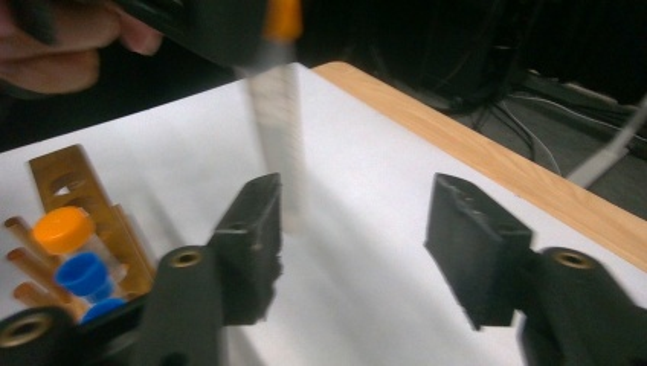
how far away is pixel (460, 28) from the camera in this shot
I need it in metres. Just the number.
1.317

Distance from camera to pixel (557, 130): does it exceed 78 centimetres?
yes

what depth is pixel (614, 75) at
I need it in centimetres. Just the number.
167.5

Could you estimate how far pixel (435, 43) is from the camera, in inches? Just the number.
55.2

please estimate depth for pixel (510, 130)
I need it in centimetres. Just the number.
154.1

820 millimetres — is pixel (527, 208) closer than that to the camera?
yes

